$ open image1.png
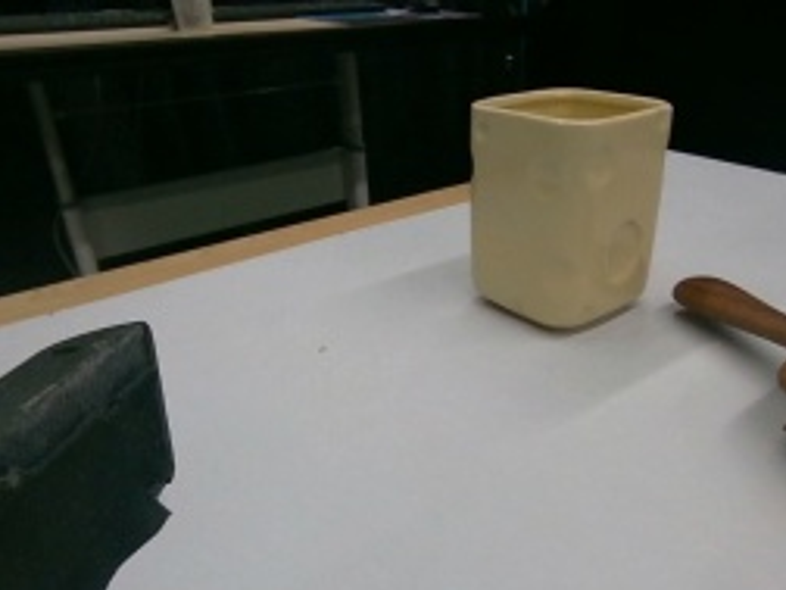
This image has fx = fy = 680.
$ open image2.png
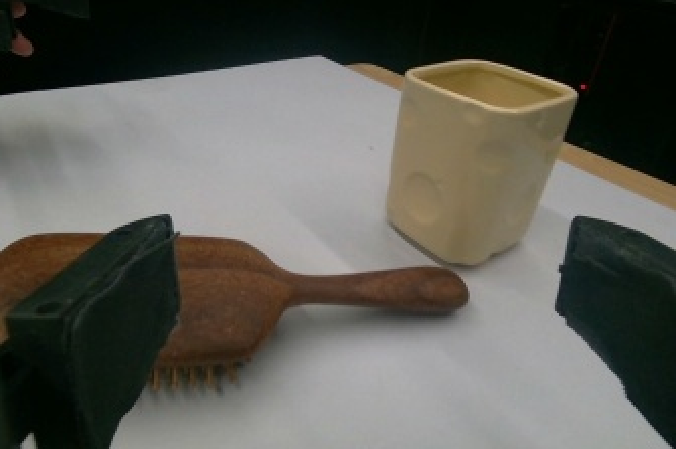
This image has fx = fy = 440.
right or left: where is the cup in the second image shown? Right.
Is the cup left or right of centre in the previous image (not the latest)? Right.
